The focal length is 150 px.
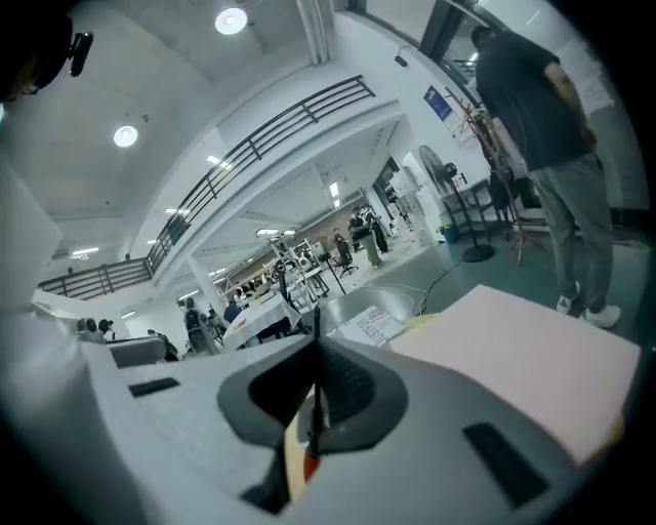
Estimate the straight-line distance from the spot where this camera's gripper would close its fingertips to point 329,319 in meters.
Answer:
2.392

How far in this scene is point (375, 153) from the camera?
3.602 meters

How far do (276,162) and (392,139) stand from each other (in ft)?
8.498

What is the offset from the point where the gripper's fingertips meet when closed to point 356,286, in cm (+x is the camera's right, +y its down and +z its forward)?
(82.7, 50.4, 326.4)

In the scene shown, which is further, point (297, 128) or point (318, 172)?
point (318, 172)

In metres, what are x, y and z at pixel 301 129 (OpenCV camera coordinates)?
(-0.325, -2.451, 2.343)

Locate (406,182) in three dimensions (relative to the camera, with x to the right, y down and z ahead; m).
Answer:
(1.694, -1.555, 2.582)

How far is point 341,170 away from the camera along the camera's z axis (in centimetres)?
393.2

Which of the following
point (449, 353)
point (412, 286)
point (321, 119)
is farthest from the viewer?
point (321, 119)

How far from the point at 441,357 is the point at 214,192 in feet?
12.948

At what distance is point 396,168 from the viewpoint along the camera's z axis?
3692 mm

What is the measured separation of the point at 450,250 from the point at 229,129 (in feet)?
16.098

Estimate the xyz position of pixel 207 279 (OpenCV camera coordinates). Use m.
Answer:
(-2.591, 0.411, 3.118)

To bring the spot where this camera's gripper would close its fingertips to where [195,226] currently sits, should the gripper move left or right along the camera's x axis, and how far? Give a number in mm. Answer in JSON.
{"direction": "left", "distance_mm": 2588}

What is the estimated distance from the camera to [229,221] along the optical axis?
2775mm

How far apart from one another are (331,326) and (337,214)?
150.78 inches

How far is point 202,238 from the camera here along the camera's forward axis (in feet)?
9.216

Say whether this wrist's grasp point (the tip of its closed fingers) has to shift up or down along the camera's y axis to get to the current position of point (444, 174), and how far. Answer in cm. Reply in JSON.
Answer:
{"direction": "up", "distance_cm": 99.3}

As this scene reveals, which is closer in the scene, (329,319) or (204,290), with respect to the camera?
(329,319)

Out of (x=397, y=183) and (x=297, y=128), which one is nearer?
(x=297, y=128)

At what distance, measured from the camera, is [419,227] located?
2.982m

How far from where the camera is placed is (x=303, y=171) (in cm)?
307.1

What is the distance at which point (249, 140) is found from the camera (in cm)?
244.9

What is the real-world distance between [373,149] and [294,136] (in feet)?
7.975

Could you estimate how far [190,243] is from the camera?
2.881 m

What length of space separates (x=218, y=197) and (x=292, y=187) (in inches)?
66.72

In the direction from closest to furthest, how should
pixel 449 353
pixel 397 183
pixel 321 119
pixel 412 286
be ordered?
pixel 449 353 < pixel 412 286 < pixel 321 119 < pixel 397 183
